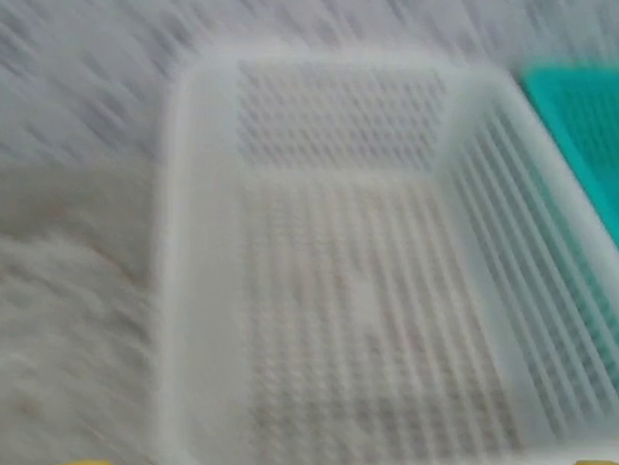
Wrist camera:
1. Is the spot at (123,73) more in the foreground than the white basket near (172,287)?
No.
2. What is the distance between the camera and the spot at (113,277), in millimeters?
425 millimeters.
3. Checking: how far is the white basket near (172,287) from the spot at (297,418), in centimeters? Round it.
12 centimeters.
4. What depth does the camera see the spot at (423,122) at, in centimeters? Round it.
50 centimeters.
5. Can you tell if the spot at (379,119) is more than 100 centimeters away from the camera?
No.
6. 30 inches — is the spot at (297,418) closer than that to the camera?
Yes.
